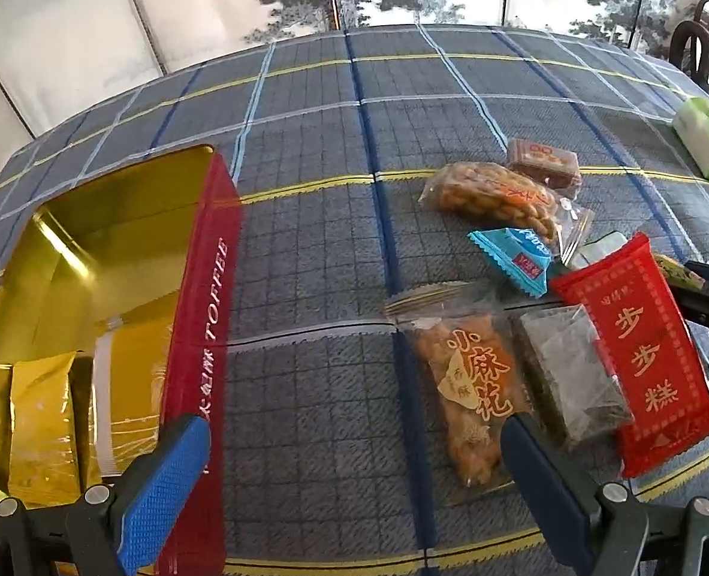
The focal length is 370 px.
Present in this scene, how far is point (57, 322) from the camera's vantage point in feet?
0.67

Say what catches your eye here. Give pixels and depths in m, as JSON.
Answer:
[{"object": "orange cracker bag", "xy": [471, 377], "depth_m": 0.142}, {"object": "red toffee tin", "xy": [204, 335], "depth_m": 0.155}, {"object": "blue sachet", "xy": [516, 261], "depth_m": 0.158}, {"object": "long red packet", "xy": [636, 347], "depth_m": 0.133}]

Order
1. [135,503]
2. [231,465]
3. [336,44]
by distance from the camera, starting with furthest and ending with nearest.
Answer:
[336,44] → [231,465] → [135,503]

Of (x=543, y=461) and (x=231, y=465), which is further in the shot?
(x=231, y=465)

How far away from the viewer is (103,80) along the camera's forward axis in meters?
0.75

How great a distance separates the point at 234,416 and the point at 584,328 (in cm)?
16.6

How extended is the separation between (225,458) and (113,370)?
0.238 feet

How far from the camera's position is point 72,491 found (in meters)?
0.13

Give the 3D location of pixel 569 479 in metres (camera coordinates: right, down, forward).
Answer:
(0.050, 0.043, 0.066)

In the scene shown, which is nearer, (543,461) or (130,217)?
(543,461)

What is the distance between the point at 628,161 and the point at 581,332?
21.1 cm

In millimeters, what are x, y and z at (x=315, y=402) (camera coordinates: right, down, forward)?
(-18, 52, 161)

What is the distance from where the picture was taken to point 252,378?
6.71 inches

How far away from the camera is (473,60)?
346 millimetres

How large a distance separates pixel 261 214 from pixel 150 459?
18.1 centimetres

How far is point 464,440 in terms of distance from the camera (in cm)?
13.1

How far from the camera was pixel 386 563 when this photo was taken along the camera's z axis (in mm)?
118

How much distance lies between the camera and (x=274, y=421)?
15.8 cm
